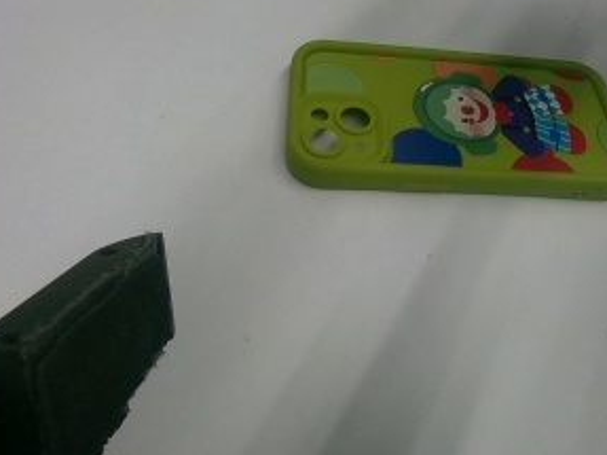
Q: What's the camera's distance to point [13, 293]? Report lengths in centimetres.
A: 16.3 cm
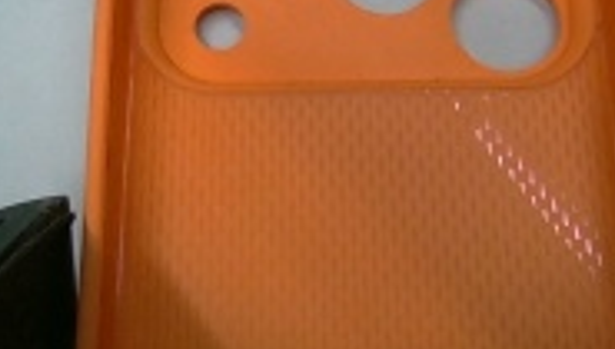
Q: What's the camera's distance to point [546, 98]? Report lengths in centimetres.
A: 9.4 cm
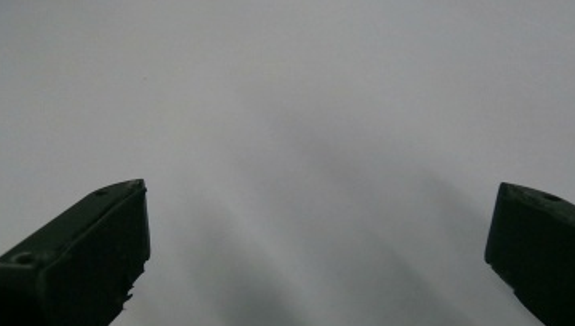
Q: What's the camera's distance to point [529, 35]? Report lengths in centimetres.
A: 17.9 cm
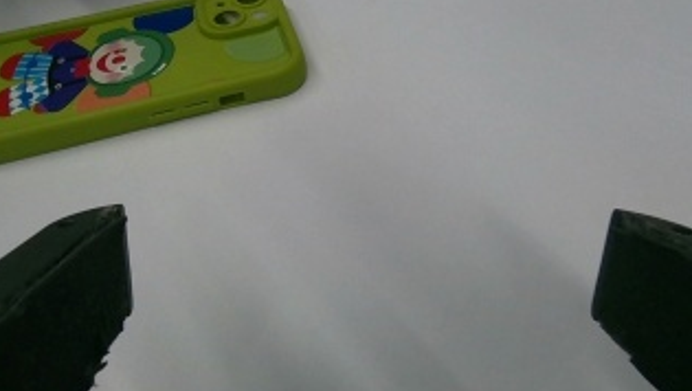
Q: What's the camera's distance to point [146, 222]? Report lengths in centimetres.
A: 16.6 cm
